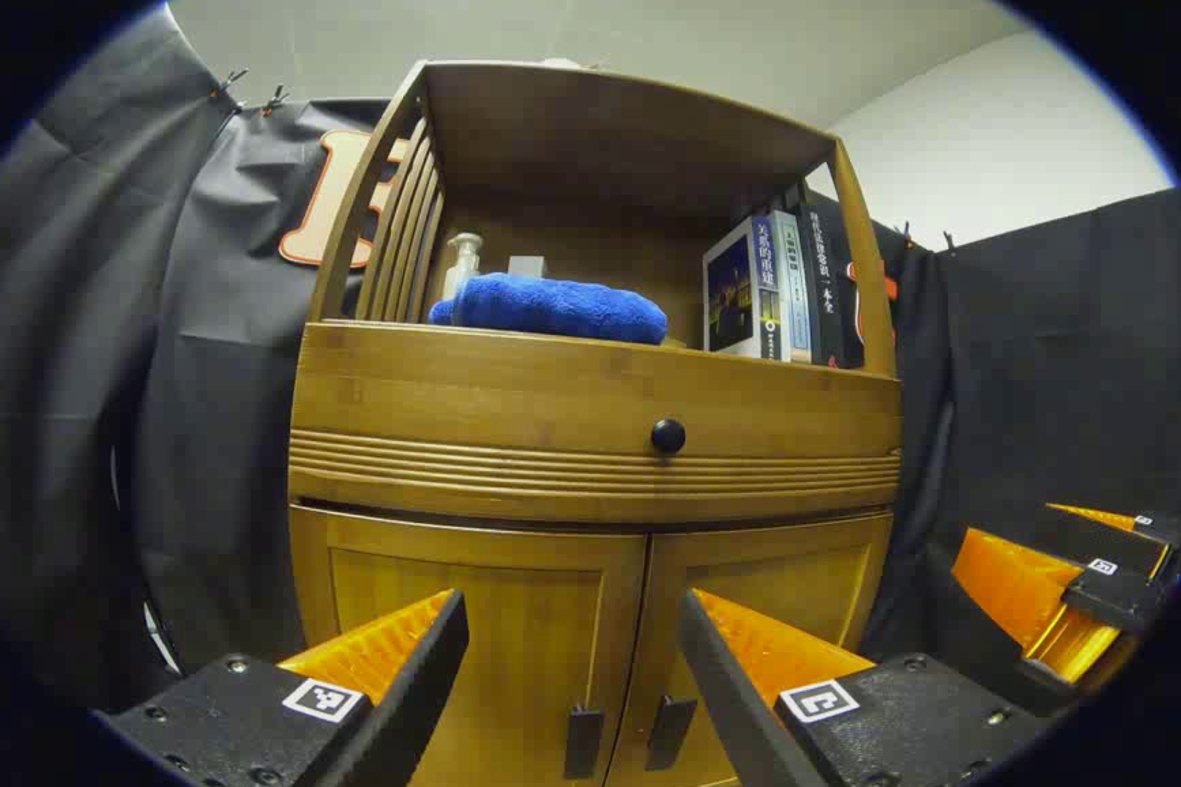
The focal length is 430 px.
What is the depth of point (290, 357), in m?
0.543
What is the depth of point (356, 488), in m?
0.260
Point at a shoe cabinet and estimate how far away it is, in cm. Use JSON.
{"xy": [598, 445], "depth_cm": 28.5}
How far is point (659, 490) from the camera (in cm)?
28.8
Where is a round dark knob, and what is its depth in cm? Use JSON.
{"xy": [669, 437], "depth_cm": 28.6}
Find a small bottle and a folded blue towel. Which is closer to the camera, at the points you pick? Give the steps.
Small bottle: at (462, 260), depth ~ 54.1 cm
Folded blue towel: at (549, 305), depth ~ 33.0 cm
Comparison: 33.0 < 54.1
Closer: folded blue towel
